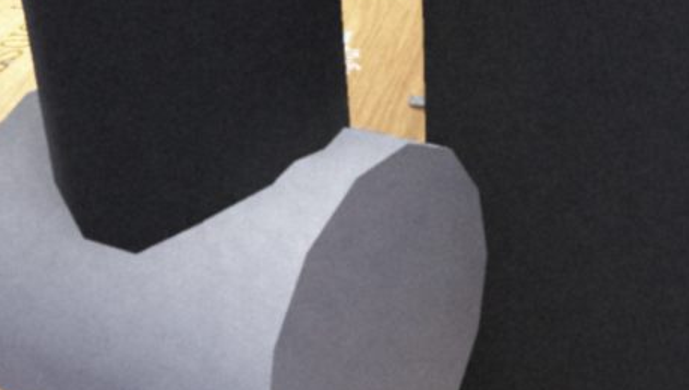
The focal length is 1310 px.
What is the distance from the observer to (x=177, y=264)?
31.4cm

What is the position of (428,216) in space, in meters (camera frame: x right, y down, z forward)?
(0.022, 0.006, 0.343)

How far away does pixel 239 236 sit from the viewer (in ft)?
1.01

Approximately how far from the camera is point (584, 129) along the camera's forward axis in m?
0.35

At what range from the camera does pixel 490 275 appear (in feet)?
1.31

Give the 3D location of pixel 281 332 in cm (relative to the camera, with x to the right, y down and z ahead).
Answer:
(-1.4, 3.1, 29.6)

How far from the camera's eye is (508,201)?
38.2 cm

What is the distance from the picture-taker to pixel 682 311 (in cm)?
34.2

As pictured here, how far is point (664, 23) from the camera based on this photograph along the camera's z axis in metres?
0.32

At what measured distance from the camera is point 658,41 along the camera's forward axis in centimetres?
31.8

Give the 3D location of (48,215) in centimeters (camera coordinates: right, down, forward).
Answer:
(-7.6, 0.5, 33.7)

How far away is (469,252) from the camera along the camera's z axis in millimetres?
368
